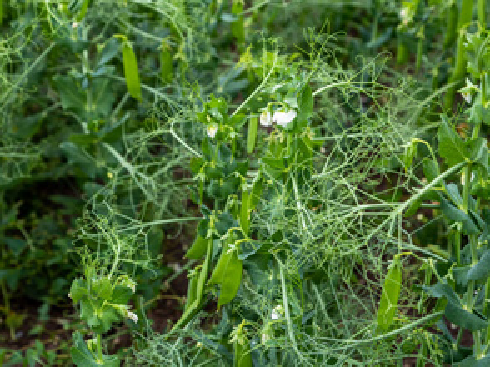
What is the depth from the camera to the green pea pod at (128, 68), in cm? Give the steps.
Edges: (125, 36), (135, 99)
Real size across the view ~ 17.0 cm
Size in the image = sqrt((135 - 125)**2 + (99 - 36)**2) = 64 px
Focal length ~ 870 px
Depth = focal length * real size / size in the image = 870 * 17.0 / 64 = 231.1 cm
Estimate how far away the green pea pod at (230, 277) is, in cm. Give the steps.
Edges: (236, 248), (220, 306)
Real size across the view ~ 12.3 cm
Size in the image = sqrt((236 - 220)**2 + (306 - 248)**2) = 60 px
Depth = focal length * real size / size in the image = 870 * 12.3 / 60 = 178.3 cm
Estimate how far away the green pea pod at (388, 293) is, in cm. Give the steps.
Edges: (397, 254), (383, 332)
Real size across the view ~ 15.6 cm
Size in the image = sqrt((397 - 383)**2 + (332 - 254)**2) = 79 px
Depth = focal length * real size / size in the image = 870 * 15.6 / 79 = 171.8 cm
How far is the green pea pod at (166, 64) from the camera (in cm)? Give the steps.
Edges: (165, 41), (167, 82)
Real size across the view ~ 11.5 cm
Size in the image = sqrt((167 - 165)**2 + (82 - 41)**2) = 41 px
Depth = focal length * real size / size in the image = 870 * 11.5 / 41 = 244.0 cm
